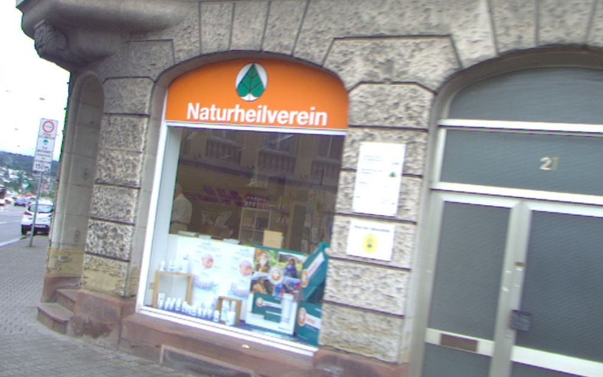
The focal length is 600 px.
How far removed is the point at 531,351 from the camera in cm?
480

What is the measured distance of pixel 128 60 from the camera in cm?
677

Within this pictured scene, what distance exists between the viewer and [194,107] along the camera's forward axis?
6.58m

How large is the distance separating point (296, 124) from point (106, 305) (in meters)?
2.85

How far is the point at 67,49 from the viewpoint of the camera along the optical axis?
7110 millimetres

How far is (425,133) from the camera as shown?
17.0 feet

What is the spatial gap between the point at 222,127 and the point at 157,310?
6.76ft

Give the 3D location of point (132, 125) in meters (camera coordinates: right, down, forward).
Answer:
(-1.85, -0.65, 6.64)

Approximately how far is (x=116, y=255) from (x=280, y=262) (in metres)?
1.82

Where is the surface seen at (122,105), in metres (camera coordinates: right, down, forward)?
(-1.98, -0.87, 6.73)

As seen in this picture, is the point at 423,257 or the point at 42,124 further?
the point at 42,124

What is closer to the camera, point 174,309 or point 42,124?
point 174,309

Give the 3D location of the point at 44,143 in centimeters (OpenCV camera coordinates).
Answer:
(-853, -142, 2010)

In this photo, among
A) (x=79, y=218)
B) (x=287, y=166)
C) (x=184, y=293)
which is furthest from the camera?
(x=287, y=166)

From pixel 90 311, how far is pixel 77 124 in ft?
8.55

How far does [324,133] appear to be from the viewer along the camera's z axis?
5.87 metres

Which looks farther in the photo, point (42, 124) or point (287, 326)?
point (42, 124)

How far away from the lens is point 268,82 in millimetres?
6179

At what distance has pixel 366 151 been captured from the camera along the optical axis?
534 cm

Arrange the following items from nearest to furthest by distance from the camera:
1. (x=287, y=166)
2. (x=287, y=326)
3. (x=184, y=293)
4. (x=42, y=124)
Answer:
(x=287, y=326) < (x=184, y=293) < (x=287, y=166) < (x=42, y=124)

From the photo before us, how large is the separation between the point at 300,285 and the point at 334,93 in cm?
189

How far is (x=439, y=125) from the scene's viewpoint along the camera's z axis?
5308 mm

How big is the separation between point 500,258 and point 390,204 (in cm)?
101
